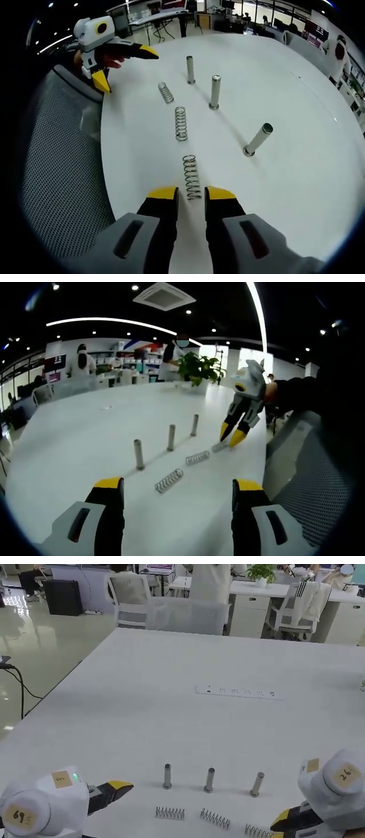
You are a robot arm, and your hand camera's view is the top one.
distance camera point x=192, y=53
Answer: It's about 0.330 m away.
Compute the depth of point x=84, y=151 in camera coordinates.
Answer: Point x=84, y=151 sits about 0.162 m away.
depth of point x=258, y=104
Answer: Somewhere near 0.190 m.
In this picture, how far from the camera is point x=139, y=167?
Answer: Approximately 0.149 m.
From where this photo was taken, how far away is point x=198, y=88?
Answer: Close to 0.223 m.
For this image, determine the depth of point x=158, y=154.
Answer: 0.157 m or so.
